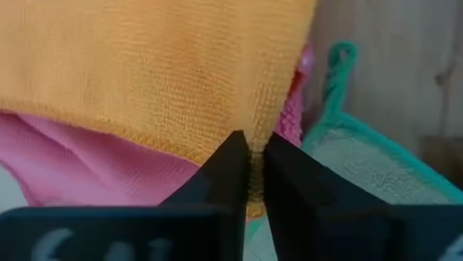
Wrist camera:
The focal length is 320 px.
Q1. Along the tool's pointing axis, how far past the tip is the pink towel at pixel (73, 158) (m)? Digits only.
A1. 0.043

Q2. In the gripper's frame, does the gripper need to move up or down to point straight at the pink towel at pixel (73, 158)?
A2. down

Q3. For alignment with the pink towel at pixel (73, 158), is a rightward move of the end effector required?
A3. No.

